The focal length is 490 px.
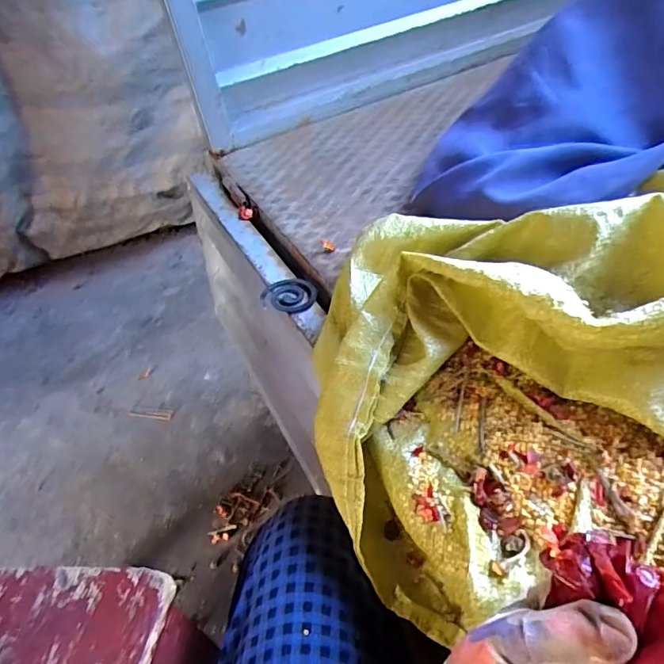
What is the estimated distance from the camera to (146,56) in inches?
55.23

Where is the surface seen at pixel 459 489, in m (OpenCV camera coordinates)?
(0.097, 0.119, 0.372)

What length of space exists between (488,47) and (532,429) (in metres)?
0.884

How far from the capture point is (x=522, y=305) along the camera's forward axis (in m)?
0.378

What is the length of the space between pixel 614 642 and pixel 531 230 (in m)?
0.343

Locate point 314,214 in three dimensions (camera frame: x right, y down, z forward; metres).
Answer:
(-0.025, -0.163, 0.685)

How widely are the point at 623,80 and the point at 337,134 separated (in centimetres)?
43.2

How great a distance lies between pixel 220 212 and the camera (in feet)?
2.488

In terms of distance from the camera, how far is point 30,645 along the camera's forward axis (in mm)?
397

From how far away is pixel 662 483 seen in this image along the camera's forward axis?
0.334m

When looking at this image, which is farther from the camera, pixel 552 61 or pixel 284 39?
pixel 284 39

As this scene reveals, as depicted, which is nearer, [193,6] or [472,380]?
[472,380]

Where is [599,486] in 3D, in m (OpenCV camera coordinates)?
(0.185, 0.107, 0.342)

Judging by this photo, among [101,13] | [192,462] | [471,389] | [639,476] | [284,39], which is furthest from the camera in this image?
[101,13]

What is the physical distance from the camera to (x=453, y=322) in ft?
1.445

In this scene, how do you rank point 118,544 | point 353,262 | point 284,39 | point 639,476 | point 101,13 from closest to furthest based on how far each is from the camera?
point 639,476 < point 353,262 < point 284,39 < point 118,544 < point 101,13

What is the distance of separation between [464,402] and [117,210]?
1.845 m

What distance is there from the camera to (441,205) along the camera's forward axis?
558 mm

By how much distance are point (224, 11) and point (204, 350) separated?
90.6 centimetres

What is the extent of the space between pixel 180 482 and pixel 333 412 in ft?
2.716

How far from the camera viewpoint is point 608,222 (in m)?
0.414

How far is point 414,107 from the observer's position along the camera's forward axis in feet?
2.950

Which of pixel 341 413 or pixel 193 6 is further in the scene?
pixel 193 6
